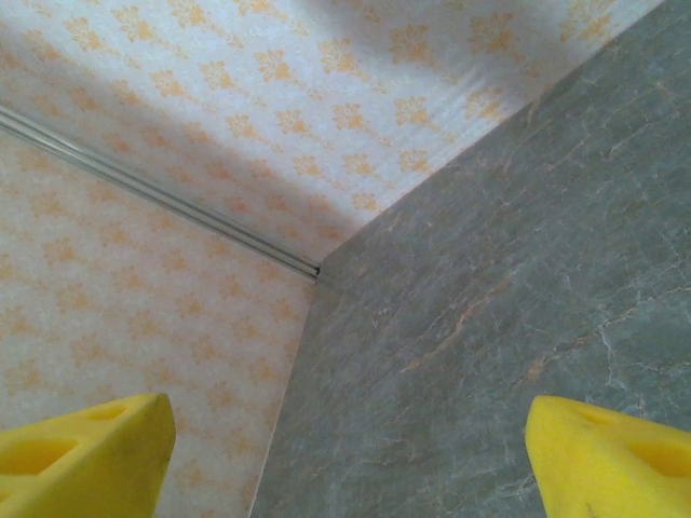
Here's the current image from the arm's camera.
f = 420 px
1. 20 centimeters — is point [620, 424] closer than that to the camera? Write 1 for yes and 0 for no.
1
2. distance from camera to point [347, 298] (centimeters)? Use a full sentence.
The camera is separated from point [347, 298] by 73.5 centimeters.
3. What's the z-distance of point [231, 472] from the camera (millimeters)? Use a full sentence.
The distance from the camera to point [231, 472] is 777 millimeters.
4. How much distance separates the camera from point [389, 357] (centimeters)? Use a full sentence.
From where the picture was taken, point [389, 357] is about 53.4 centimeters away.
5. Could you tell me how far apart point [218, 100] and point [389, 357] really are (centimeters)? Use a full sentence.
Taking depth into account, point [218, 100] and point [389, 357] are 46.1 centimeters apart.
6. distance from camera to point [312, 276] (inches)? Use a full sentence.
Measured from the camera, point [312, 276] is 39.4 inches away.
